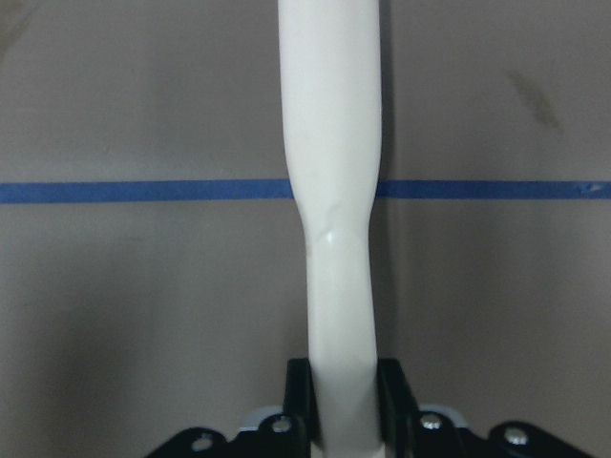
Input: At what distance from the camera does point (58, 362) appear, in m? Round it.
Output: 0.22 m
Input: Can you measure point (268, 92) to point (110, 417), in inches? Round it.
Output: 7 in
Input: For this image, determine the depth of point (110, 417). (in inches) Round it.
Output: 9 in
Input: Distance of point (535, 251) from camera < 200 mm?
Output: Nope
